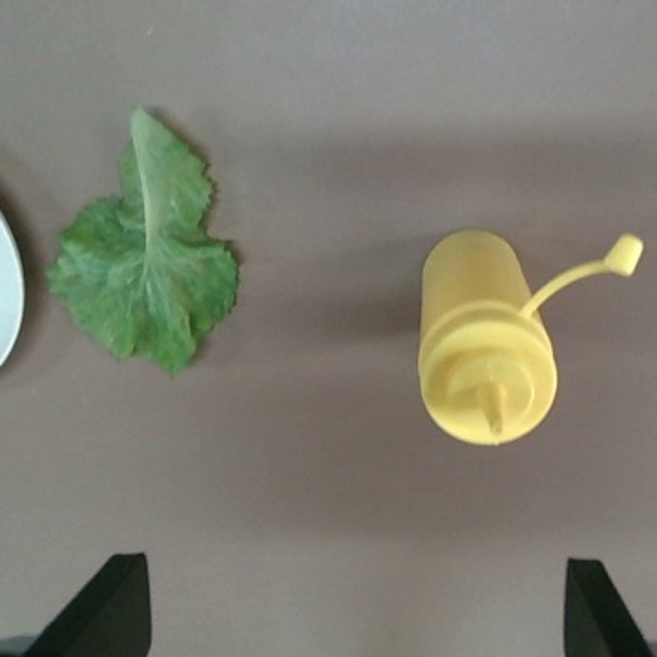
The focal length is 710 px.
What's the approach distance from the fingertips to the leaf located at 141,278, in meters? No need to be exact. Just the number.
0.31
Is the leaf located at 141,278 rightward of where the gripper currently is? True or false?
False.
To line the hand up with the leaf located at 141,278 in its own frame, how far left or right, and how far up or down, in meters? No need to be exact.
left 0.16 / up 0.05
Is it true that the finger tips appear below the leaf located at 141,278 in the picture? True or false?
True.
